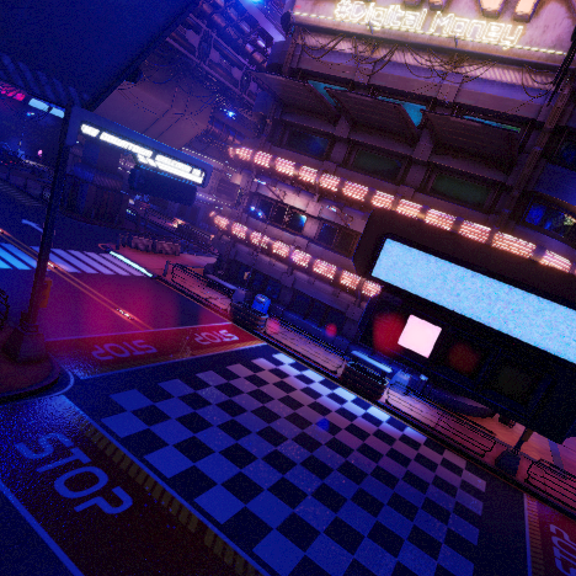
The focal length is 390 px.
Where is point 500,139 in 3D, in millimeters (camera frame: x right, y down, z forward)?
(9104, -6241, 17156)

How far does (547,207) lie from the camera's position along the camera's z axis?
1941cm

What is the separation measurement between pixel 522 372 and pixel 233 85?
36.5 m

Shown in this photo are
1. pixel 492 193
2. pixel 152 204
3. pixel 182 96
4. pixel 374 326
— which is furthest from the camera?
pixel 152 204

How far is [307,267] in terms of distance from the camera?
969 inches

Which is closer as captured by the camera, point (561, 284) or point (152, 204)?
point (561, 284)

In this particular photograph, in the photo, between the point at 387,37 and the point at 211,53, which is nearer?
the point at 387,37

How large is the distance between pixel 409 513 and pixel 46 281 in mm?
12779

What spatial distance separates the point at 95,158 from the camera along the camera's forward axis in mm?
35427

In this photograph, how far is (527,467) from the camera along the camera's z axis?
55.4 ft

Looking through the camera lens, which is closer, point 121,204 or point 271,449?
point 271,449

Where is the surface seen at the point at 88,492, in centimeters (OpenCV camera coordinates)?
(-429, 443, 825)

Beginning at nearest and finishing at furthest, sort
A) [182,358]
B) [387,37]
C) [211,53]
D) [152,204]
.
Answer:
[182,358], [387,37], [211,53], [152,204]

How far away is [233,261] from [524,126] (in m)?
18.8

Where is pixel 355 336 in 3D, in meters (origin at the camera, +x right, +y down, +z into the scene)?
(4.16, 3.07, 23.81)

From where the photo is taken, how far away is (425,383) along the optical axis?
20.8m

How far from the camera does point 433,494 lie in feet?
41.2

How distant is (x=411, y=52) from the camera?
860 inches

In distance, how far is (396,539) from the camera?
9.86m

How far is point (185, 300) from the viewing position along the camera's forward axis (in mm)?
23406

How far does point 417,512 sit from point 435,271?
9980mm

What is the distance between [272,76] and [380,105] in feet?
20.2

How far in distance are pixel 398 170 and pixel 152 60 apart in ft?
69.9
